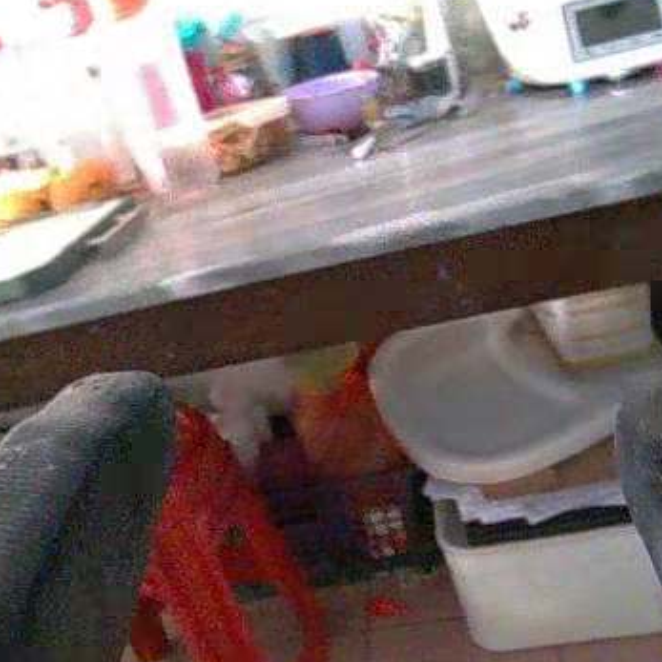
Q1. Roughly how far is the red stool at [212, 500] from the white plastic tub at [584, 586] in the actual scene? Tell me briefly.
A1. Around 0.48 m, point to point.

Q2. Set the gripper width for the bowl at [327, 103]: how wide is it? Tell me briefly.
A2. Close to 0.11 m.

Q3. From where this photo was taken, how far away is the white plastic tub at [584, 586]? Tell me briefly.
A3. About 0.98 m from the camera.

